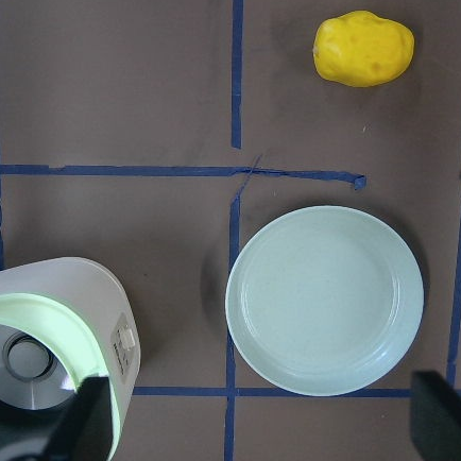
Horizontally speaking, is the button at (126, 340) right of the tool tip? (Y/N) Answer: N.
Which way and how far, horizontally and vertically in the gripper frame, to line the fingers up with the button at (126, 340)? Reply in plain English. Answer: The sideways and vertical offset from the gripper's axis to the button at (126, 340) is 9.8 cm left and 8.8 cm down.
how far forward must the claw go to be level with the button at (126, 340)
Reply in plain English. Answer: The remaining forward travel before the fingers are even with the button at (126, 340) is 27.5 cm.
